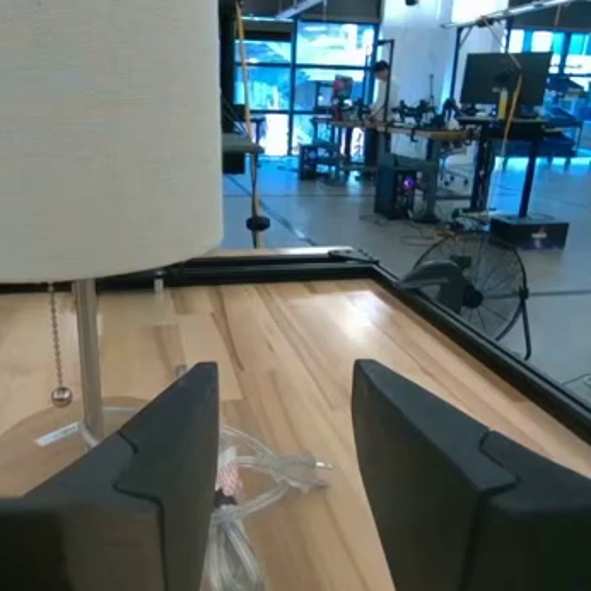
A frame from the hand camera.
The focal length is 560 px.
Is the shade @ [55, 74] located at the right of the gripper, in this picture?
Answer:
Nope
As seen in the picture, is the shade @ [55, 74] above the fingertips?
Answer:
Yep.
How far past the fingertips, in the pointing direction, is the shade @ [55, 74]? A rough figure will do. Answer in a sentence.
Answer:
In the gripper's forward direction, the gap from the tips to the shade @ [55, 74] measures 13 cm.
